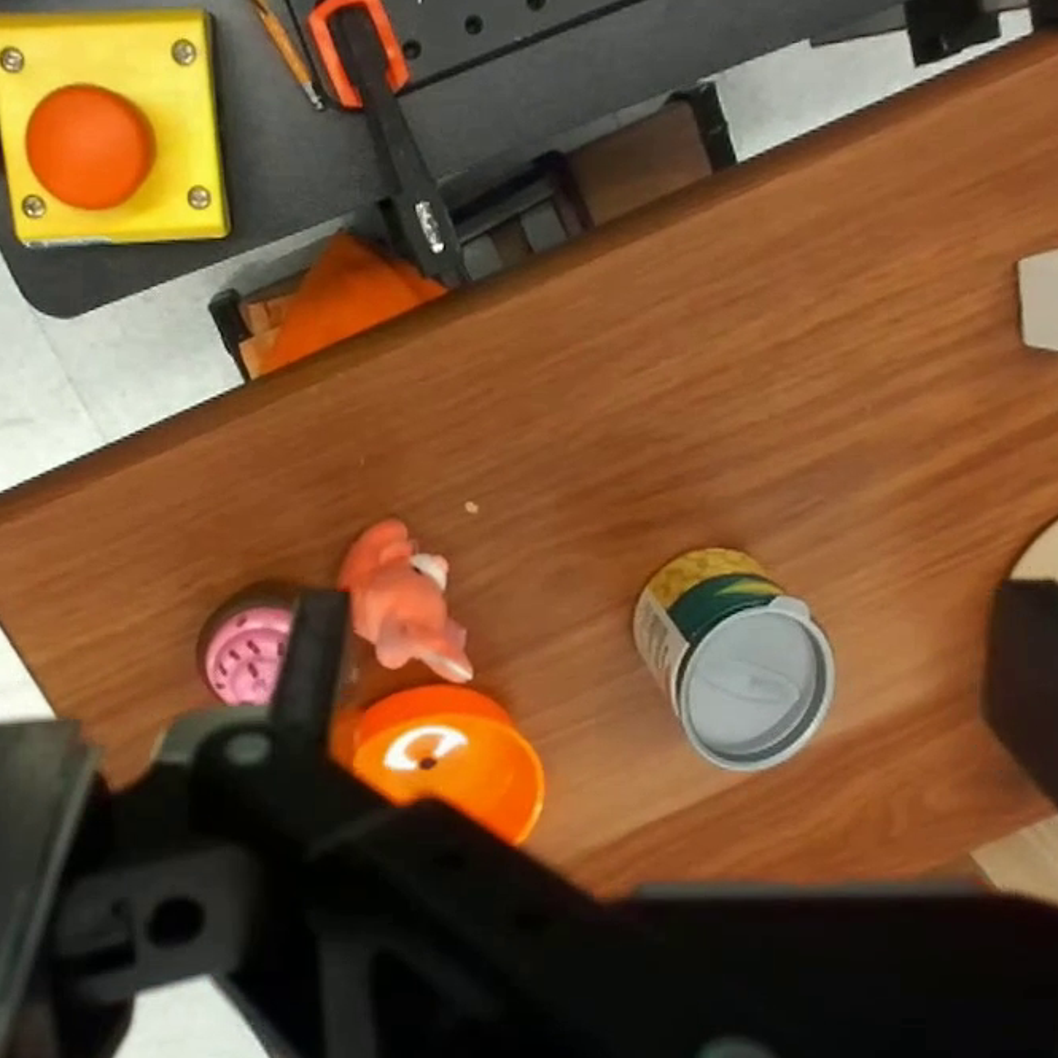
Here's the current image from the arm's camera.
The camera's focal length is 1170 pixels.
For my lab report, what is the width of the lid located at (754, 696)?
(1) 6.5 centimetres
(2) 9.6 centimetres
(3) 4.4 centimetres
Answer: 1
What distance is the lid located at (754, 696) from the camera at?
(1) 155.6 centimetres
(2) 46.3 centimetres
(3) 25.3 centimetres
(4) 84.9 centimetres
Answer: 2
